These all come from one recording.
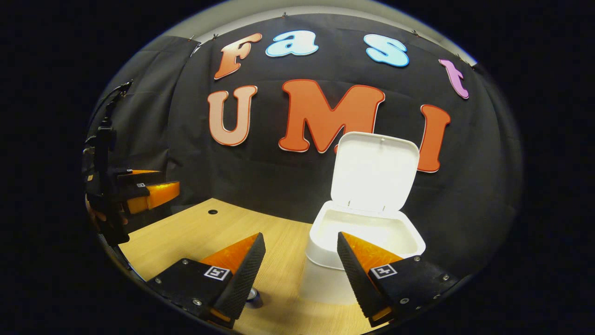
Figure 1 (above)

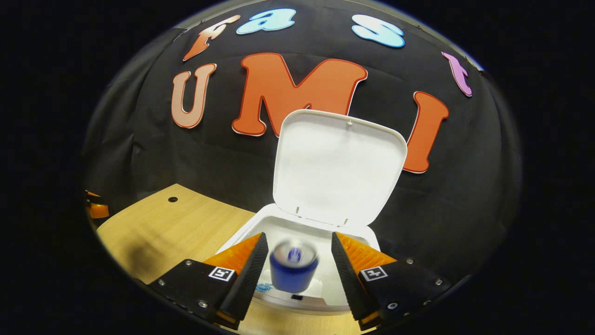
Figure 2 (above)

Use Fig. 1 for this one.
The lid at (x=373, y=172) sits 28 centimeters from the camera.
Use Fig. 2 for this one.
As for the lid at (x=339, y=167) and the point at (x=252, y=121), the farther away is the point at (x=252, y=121).
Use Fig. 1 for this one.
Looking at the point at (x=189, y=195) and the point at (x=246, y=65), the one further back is the point at (x=189, y=195).
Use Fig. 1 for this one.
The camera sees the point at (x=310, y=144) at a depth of 49 centimeters.
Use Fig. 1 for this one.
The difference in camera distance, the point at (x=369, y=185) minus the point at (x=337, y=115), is -14 centimeters.
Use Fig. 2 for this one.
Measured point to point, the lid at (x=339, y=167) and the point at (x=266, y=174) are 31 centimeters apart.
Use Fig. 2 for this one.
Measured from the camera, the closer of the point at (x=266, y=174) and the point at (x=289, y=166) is the point at (x=289, y=166).
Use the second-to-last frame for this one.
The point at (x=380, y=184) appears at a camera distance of 28 centimeters.
